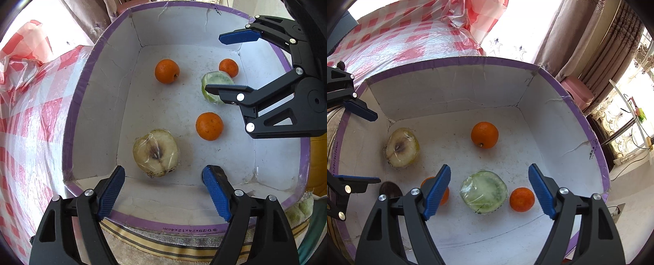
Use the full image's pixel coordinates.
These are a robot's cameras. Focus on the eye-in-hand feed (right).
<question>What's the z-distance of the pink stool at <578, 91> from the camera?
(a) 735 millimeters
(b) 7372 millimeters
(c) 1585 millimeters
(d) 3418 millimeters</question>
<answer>a</answer>
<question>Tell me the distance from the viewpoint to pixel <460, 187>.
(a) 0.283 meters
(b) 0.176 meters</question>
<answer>b</answer>
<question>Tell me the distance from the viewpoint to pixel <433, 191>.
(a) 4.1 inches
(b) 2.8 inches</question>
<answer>b</answer>
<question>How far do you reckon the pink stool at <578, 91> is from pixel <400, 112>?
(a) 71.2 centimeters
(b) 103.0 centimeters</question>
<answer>b</answer>
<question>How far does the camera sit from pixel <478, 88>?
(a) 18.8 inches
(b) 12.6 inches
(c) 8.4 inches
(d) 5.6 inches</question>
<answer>c</answer>
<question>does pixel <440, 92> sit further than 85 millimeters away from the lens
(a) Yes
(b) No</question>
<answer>a</answer>
